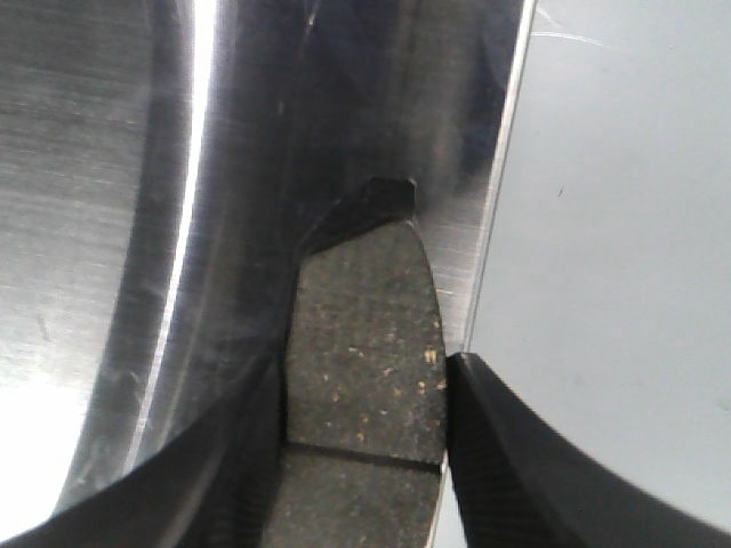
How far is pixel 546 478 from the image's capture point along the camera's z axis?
74mm

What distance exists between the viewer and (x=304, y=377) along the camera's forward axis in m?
0.109

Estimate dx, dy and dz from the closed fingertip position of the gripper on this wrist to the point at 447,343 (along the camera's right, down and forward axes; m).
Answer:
(0.025, -0.004, 0.052)

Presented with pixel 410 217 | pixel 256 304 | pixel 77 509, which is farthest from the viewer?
pixel 256 304

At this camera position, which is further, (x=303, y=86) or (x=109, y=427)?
(x=109, y=427)

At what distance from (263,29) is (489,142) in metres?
0.054

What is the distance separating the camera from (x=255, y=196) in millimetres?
153

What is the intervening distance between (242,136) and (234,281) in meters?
0.053

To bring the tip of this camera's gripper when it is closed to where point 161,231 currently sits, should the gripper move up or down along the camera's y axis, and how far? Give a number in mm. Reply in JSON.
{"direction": "up", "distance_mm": 36}

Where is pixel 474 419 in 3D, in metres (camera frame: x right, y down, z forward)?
(0.019, 0.028, 0.097)

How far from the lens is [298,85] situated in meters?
0.126

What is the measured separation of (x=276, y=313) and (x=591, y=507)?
12.0cm

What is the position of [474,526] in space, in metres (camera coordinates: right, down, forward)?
(0.019, 0.047, 0.099)

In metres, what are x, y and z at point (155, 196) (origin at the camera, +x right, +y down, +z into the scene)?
(-0.046, -0.013, 0.126)

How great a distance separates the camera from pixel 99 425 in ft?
0.522

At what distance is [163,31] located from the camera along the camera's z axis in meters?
0.121

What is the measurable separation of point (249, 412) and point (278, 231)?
0.083 metres

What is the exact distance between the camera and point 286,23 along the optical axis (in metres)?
0.121

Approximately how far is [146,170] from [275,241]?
0.164 feet

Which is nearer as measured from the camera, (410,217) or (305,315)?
(305,315)

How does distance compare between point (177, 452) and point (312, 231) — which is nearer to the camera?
point (177, 452)

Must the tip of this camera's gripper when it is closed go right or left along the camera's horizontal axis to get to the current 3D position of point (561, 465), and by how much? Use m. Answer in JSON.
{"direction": "right", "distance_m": 0.027}

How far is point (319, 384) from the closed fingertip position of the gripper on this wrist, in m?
0.016

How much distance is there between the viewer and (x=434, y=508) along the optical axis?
10.4cm

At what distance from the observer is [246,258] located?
0.167 m

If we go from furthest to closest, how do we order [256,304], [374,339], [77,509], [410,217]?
[256,304] → [410,217] → [374,339] → [77,509]
